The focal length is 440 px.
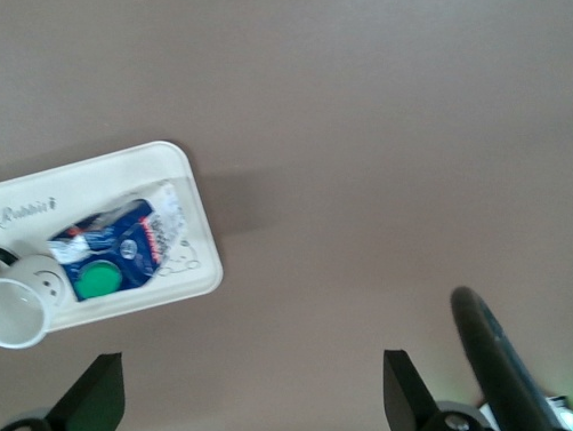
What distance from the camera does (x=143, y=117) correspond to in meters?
0.56

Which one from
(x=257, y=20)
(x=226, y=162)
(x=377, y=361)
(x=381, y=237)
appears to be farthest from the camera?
(x=377, y=361)

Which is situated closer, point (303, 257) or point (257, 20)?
point (257, 20)

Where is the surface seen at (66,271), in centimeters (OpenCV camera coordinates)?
(-19.5, 5.0, 39.1)

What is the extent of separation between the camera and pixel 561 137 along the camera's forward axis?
0.58m

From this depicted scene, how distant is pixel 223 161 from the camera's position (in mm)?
578

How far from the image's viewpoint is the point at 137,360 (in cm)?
66.8

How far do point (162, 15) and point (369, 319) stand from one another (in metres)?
0.50

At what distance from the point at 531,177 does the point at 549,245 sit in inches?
4.26

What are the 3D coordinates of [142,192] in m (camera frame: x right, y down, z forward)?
(-0.190, -0.030, 0.579)

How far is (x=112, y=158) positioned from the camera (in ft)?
1.85

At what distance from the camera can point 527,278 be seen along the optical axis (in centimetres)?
64.9

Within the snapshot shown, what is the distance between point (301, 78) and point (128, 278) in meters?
0.32

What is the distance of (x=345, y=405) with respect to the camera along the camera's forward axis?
709mm

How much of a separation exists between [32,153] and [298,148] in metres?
0.35

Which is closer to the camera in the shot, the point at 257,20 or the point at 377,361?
the point at 257,20

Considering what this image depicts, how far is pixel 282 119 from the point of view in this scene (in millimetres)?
563

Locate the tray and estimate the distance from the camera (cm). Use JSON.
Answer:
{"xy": [87, 186], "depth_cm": 57.6}
